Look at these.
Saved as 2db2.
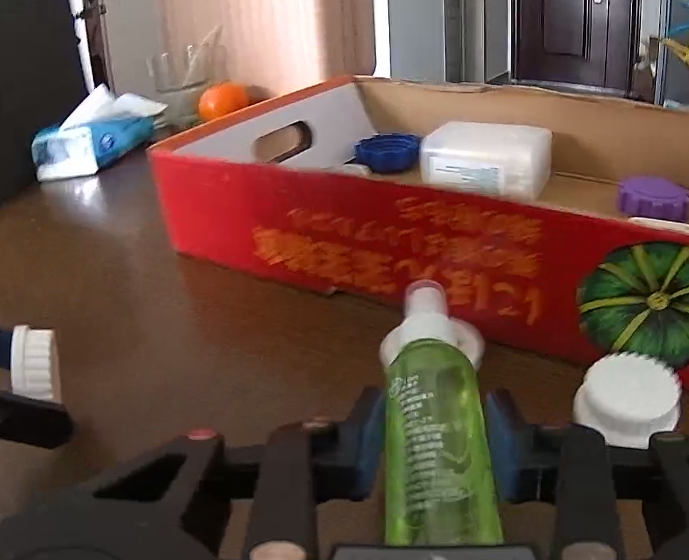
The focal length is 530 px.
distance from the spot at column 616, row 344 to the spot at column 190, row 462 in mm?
169 millimeters

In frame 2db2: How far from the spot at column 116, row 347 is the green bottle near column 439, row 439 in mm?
199 millimeters

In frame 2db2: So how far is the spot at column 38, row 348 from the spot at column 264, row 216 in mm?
131 millimeters

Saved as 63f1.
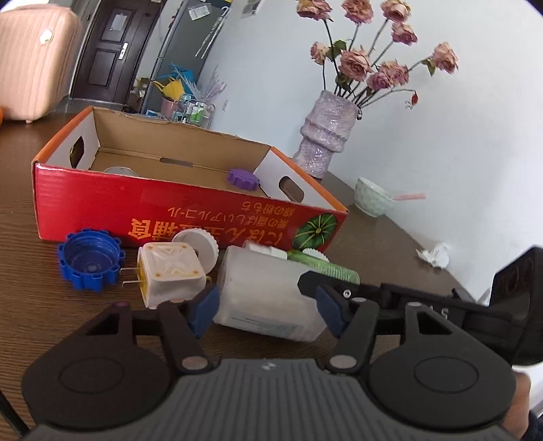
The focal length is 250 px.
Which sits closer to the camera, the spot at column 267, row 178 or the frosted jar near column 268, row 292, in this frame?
the frosted jar near column 268, row 292

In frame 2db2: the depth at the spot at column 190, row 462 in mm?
83 millimeters

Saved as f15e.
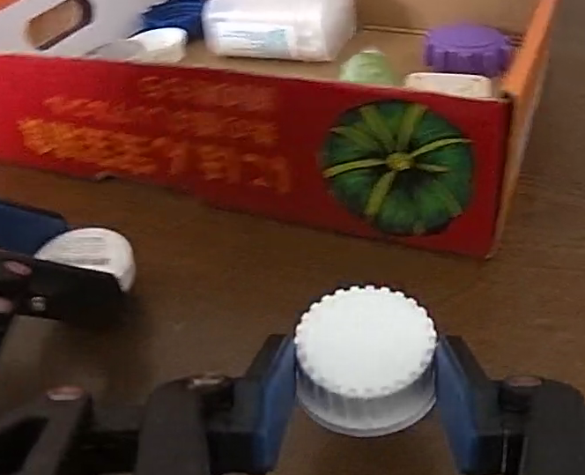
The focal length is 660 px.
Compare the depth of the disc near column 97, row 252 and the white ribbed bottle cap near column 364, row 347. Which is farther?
the disc

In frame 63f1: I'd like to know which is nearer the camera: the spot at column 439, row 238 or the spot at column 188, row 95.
the spot at column 439, row 238

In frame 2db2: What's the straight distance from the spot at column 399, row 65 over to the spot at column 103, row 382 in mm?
2993 millimeters

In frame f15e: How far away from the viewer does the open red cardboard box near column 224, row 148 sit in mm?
265 millimeters

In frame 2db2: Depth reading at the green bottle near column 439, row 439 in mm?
116 millimeters

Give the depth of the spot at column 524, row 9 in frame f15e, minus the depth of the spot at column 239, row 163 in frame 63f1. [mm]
-59 millimeters

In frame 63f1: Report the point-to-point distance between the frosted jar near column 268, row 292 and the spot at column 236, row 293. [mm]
22 millimeters

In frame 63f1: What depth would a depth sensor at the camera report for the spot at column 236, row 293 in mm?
161 millimeters

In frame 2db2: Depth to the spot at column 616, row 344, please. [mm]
188 millimeters

